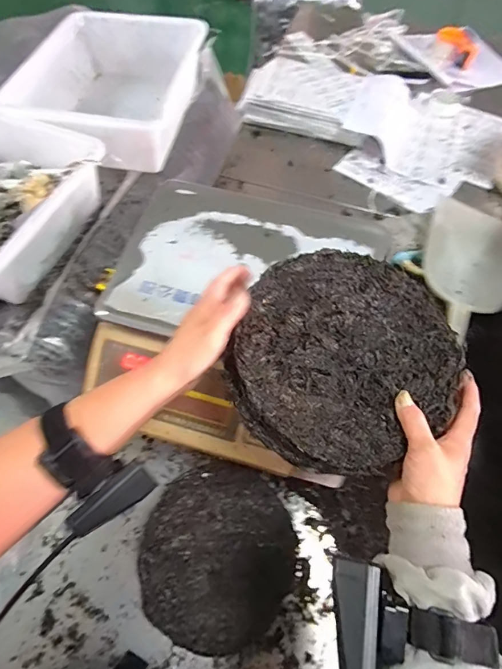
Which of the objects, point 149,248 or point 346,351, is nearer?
point 346,351

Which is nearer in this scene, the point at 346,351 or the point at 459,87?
the point at 346,351

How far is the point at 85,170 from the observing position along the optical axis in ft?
1.771

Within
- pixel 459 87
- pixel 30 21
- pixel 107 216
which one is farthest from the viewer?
pixel 30 21

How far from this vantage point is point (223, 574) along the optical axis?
0.518m

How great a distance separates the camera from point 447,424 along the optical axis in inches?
12.93

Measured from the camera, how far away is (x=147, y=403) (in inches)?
13.02

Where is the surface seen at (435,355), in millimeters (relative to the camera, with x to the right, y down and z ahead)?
(165, 18, 357)

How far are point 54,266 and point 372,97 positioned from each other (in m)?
0.906

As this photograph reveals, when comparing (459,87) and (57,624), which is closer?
(57,624)

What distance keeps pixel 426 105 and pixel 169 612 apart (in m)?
1.336

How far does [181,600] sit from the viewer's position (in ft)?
1.661

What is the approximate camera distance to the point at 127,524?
0.601m

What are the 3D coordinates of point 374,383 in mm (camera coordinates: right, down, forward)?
(108, 42, 349)

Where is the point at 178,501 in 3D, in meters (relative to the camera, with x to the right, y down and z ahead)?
(-0.099, 0.227, 0.550)

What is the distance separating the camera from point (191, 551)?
1.734 feet

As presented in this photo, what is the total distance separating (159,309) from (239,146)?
72.2 cm

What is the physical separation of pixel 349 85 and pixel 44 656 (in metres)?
1.295

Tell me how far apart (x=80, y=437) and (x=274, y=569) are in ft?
1.152

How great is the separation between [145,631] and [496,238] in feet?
2.986

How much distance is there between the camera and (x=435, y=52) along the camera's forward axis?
1.228m

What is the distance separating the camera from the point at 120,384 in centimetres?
33.0

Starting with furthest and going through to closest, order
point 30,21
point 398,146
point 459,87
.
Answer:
1. point 30,21
2. point 459,87
3. point 398,146
